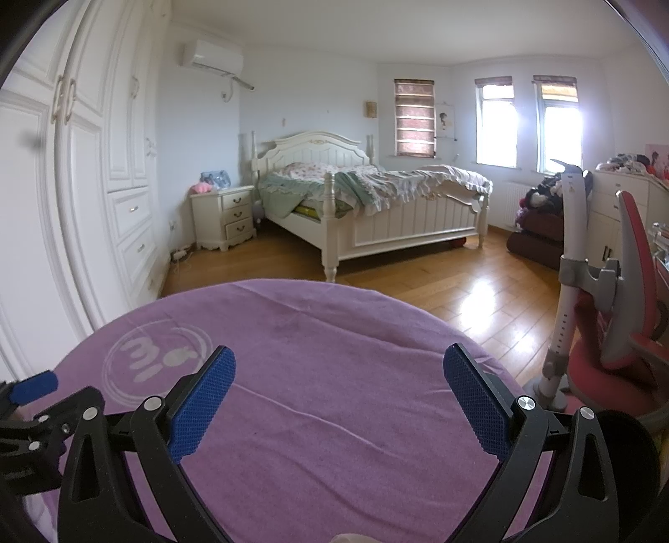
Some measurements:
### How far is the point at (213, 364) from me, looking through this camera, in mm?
About 87 mm

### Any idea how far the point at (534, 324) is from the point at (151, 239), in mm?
About 2526 mm

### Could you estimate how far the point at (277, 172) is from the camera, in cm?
About 297.0 cm

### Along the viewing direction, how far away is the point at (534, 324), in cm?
About 119.3 cm

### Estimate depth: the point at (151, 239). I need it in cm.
About 144.0 cm

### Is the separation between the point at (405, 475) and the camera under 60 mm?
No

